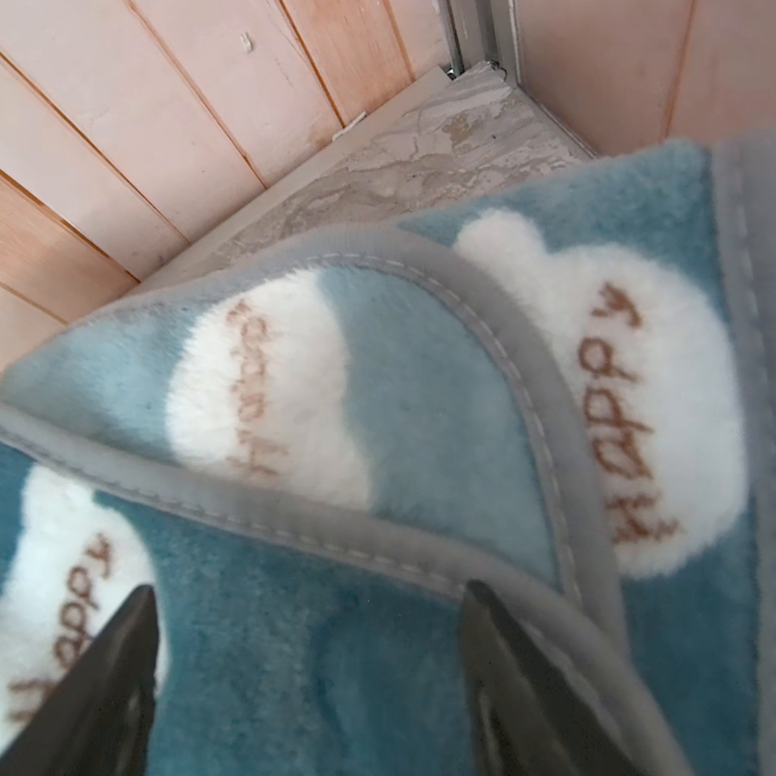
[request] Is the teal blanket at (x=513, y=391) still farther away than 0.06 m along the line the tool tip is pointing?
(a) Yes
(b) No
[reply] b
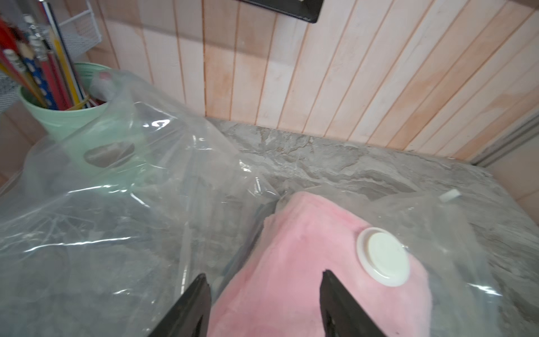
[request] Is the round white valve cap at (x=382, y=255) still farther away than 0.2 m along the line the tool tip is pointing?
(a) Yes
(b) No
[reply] b
